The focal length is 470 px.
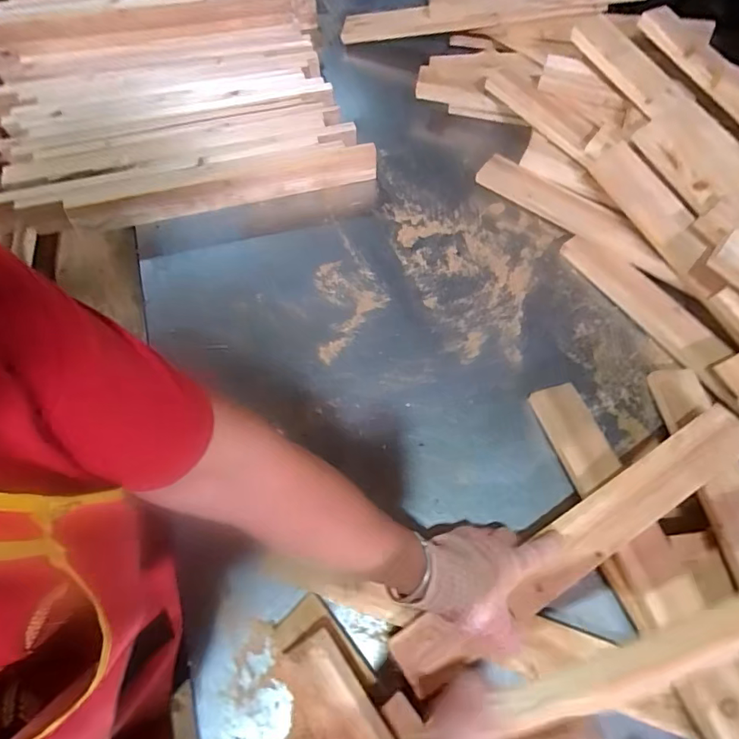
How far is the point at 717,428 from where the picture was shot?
0.561m

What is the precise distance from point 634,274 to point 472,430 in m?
0.364

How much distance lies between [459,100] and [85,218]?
0.671 metres

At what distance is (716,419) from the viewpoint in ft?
1.854

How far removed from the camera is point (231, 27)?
2.943ft

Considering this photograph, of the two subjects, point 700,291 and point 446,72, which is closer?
point 700,291

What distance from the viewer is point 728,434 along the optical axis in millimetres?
559

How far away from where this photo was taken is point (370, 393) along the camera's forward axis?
0.652 metres

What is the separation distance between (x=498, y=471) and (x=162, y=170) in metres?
0.685

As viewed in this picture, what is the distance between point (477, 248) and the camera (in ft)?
2.492

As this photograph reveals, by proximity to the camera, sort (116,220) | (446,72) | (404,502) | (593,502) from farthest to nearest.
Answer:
1. (446,72)
2. (116,220)
3. (404,502)
4. (593,502)

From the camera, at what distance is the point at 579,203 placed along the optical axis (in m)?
0.761

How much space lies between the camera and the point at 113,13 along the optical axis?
0.873 m

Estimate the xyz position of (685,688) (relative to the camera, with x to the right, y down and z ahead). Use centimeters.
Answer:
(31.2, 31.4, 46.9)

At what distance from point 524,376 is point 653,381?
184 millimetres

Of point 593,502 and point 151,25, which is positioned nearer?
point 593,502

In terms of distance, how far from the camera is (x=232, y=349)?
68.1cm

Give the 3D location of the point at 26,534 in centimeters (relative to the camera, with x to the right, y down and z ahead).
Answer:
(-16.2, 7.8, 23.3)

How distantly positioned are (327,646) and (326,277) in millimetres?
487

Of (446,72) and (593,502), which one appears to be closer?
(593,502)

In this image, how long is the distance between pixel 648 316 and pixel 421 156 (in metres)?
0.473

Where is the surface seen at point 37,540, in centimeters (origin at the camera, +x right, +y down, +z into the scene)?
(-16.1, 8.3, 23.8)

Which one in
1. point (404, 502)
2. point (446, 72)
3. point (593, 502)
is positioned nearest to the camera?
point (593, 502)
